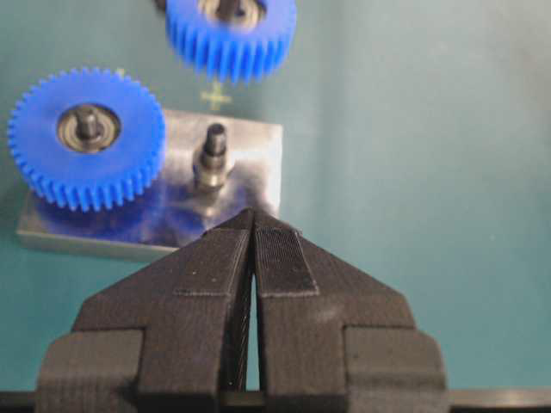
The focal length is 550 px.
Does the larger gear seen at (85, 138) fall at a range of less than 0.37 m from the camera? Yes
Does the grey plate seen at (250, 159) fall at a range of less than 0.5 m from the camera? Yes
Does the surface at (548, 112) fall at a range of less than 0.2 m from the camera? No
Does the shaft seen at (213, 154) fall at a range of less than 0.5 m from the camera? Yes
